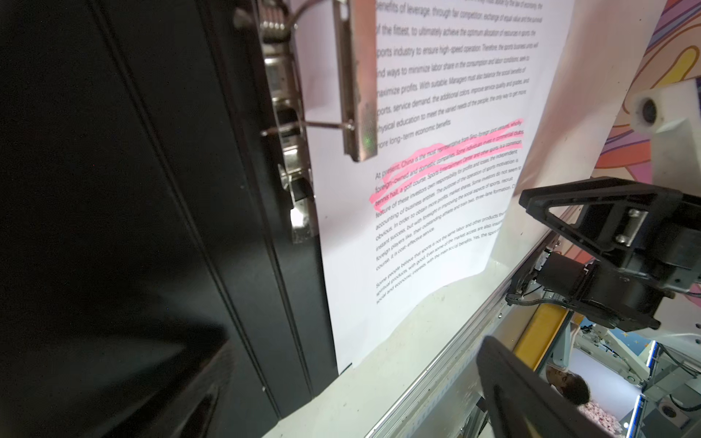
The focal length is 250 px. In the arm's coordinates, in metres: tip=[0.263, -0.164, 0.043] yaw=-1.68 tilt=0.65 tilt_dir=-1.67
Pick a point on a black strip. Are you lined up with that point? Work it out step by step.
Black strip: at (106, 29)
Going straight down, the gripper lands at: (307, 303)
Error right in the image ≈ -0.041 m
Error up in the image ≈ 0.096 m
Image right, in the arm's axes = (cos(yaw), sin(yaw)) = (cos(-1.68), sin(-1.68)) = (-0.109, -0.994)
Image up, in the arm's axes = (-sin(yaw), cos(yaw)) = (0.994, -0.109)
Move = error right × image right + error up × image up = -0.041 × (-0.109, -0.994) + 0.096 × (0.994, -0.109) = (0.100, 0.030) m
Goal = tip + move = (0.263, -0.164) + (0.100, 0.030) = (0.363, -0.134) m
Length of the move = √(0.100² + 0.030²) = 0.104 m
Lined up (within 0.02 m)? 0.104 ≥ 0.02, so no
